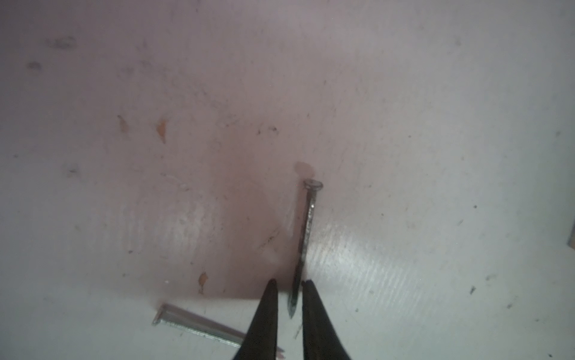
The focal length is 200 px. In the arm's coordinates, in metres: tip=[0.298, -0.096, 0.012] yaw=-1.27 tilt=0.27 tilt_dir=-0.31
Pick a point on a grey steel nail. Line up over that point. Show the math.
Grey steel nail: pixel (312, 185)
Going straight down, the gripper lands at: (288, 287)
Error right in the image ≈ 0.011 m
Error up in the image ≈ 0.048 m
Image right, in the arm's axes = (cos(yaw), sin(yaw)) = (cos(-1.27), sin(-1.27)) = (0.296, -0.955)
Image up, in the arm's axes = (-sin(yaw), cos(yaw)) = (0.955, 0.296)
Move = error right × image right + error up × image up = 0.011 × (0.296, -0.955) + 0.048 × (0.955, 0.296) = (0.049, 0.004) m
Goal = tip + move = (0.298, -0.096) + (0.049, 0.004) = (0.347, -0.092) m
Distance to move = √(0.049² + 0.004²) = 0.049 m
Lined up before moving (within 0.02 m)? 0.049 ≥ 0.02, so no
